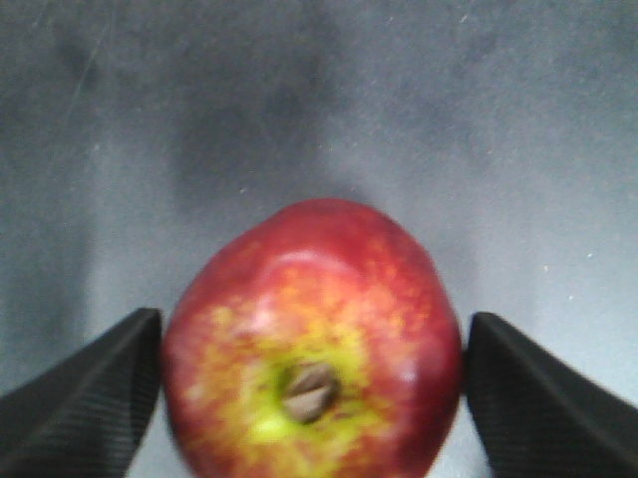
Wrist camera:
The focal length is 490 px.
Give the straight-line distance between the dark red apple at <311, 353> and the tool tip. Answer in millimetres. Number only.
24
